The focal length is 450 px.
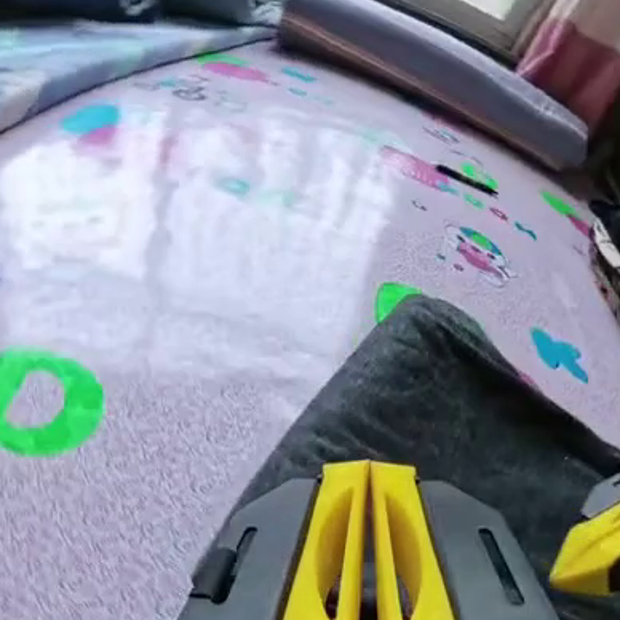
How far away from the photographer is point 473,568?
0.241ft

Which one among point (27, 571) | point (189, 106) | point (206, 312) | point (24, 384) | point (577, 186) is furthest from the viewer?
point (577, 186)

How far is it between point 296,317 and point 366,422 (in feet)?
0.487

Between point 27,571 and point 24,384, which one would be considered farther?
point 24,384

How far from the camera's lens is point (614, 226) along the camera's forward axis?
0.735 metres

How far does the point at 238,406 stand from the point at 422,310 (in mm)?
172

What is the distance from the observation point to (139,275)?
393 mm

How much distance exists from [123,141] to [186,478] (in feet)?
1.669

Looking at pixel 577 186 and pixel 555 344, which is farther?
pixel 577 186

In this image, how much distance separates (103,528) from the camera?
221 mm

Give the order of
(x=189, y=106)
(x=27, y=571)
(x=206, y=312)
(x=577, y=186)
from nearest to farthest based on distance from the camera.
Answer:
(x=27, y=571)
(x=206, y=312)
(x=189, y=106)
(x=577, y=186)

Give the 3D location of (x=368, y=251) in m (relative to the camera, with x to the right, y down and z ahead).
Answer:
(0.065, -0.068, 0.530)

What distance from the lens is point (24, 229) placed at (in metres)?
0.412

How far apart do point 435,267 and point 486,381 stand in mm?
242

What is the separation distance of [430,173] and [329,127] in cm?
20.4

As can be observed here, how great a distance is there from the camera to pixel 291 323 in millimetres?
395

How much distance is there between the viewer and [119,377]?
30.5 centimetres

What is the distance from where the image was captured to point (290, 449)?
259mm

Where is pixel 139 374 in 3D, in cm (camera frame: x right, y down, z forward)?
(-12.1, 3.9, 31.2)

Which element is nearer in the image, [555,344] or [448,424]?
[448,424]

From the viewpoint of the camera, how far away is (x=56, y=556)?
201mm

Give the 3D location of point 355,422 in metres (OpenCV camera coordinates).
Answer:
(0.028, 0.070, 0.276)

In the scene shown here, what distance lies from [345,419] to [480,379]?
133 millimetres
